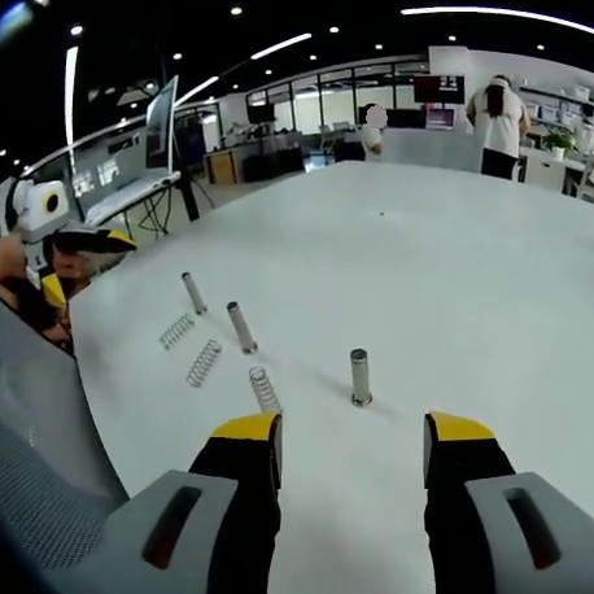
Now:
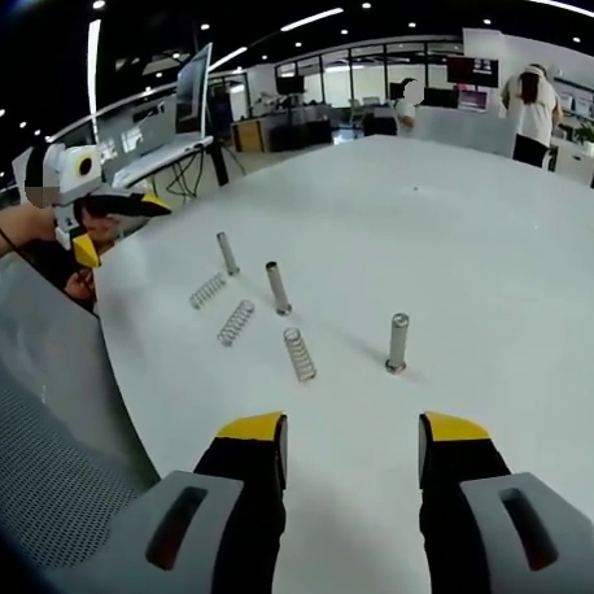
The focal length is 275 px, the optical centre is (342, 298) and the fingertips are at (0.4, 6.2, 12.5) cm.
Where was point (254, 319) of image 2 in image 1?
[221, 359]
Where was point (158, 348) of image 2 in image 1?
[132, 389]
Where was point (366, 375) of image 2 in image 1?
[332, 410]
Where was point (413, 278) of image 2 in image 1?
[378, 308]
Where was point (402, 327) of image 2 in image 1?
[362, 363]
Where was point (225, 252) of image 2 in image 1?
[191, 291]
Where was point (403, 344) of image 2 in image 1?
[366, 378]
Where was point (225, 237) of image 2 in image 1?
[190, 277]
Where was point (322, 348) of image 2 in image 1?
[288, 386]
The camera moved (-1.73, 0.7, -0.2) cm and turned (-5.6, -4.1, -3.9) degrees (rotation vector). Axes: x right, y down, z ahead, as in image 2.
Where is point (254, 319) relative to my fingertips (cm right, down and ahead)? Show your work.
Same point in image 1: (221, 359)
Lens distortion: too large to triangulate
Depth ~ 27.4 cm
Right of the camera ~ -9.1 cm
Down from the camera ~ 2.2 cm
Offset = (right, down, depth) - fingertips = (-9.1, 2.2, 27.4) - (0.4, 6.2, 12.5) = (-9.5, -4.0, 14.9) cm
Would closing now pinch that exact spot? no
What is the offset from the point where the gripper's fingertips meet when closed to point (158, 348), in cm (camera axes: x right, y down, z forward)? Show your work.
Same point in image 1: (132, 389)
Lens distortion: too large to triangulate
Depth ~ 24.9 cm
Right of the camera ~ -20.1 cm
Down from the camera ~ 5.5 cm
Offset = (right, down, depth) - fingertips = (-20.1, 5.5, 24.9) - (0.4, 6.2, 12.5) = (-20.5, -0.7, 12.4) cm
Would closing now pinch that exact spot? no
